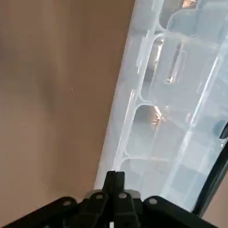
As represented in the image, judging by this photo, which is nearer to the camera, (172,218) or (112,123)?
(172,218)

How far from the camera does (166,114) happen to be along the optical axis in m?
0.268

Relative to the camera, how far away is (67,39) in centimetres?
21.0

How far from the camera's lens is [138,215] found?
8.2cm

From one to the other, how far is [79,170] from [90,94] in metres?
0.125

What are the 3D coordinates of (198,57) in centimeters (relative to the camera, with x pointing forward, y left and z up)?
(24.4, -11.7, 7.8)

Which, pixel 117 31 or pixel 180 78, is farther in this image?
pixel 180 78

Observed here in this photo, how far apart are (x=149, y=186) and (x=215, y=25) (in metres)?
0.270

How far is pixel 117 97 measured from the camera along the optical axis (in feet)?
0.798

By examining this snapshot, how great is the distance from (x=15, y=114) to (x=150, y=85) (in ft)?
0.582

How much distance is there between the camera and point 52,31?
0.205 metres

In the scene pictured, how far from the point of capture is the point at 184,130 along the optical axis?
285mm

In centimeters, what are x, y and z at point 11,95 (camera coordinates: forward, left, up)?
(22.8, 12.2, 2.2)

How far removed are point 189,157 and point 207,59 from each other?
0.161m

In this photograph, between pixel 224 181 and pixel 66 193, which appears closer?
pixel 66 193

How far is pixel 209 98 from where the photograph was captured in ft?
0.892

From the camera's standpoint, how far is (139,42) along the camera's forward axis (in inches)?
8.04
